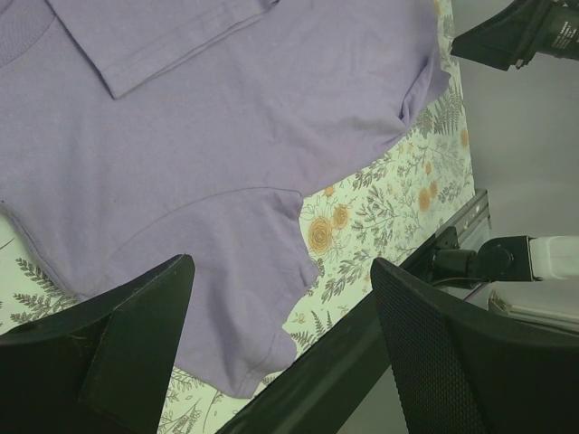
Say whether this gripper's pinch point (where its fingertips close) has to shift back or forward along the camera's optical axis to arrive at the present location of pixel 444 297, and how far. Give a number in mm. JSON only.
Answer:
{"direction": "back", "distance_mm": 52}

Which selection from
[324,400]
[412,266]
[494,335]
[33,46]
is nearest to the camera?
[494,335]

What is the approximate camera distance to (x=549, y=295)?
2.439ft

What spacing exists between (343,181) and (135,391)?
0.359 meters

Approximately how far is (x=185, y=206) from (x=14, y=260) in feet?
0.380

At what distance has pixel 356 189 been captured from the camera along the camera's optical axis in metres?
0.442

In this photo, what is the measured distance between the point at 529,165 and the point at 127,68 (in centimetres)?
74.6

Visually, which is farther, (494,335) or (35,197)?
(35,197)

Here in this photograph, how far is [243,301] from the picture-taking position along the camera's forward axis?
0.316 meters

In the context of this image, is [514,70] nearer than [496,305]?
Yes

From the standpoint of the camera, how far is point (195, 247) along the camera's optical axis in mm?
288

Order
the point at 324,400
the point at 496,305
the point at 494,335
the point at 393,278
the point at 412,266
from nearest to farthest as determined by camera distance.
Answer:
1. the point at 494,335
2. the point at 393,278
3. the point at 324,400
4. the point at 412,266
5. the point at 496,305

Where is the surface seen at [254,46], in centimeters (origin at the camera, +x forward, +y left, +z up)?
(32.4, 2.6, 16.0)

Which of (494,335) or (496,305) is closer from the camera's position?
(494,335)

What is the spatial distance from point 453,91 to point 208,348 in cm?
62.6

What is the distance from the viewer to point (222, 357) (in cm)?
30.1

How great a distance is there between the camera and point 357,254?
17.54 inches

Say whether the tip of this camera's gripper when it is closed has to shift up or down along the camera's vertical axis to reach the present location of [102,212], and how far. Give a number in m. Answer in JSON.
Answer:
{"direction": "up", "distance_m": 0.024}

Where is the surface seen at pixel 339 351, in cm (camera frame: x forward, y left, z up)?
(42.2, -6.8, -15.6)

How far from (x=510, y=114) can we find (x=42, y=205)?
2.521 ft

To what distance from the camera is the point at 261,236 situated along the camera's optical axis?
33.4 cm

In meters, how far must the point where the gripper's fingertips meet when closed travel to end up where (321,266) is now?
0.254

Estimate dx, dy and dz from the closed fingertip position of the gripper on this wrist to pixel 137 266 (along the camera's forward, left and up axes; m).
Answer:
(0.106, 0.103, -0.015)

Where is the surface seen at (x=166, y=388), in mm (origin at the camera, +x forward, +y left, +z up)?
(119, 39, -57)

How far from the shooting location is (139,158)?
0.255m

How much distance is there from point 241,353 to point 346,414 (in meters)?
0.218

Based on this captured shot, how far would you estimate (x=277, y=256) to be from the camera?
1.140 feet
